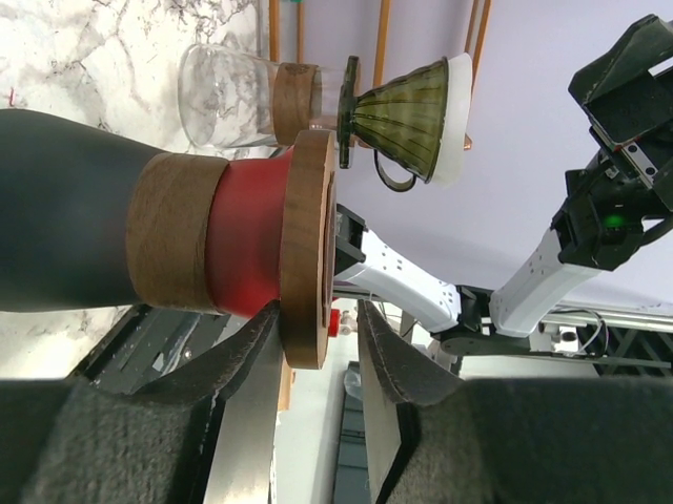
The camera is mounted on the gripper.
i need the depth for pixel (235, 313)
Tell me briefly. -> About 16.7cm.
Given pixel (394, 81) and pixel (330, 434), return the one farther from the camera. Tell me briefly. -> Pixel (330, 434), by depth.
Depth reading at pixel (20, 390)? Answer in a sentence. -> The depth is 3.3cm.
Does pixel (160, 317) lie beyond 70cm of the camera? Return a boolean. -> False
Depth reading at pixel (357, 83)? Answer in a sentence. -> Its depth is about 34.3cm.
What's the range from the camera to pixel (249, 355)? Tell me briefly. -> Around 9.3cm.
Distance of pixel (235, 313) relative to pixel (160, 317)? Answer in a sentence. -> That's roughly 20.7cm.
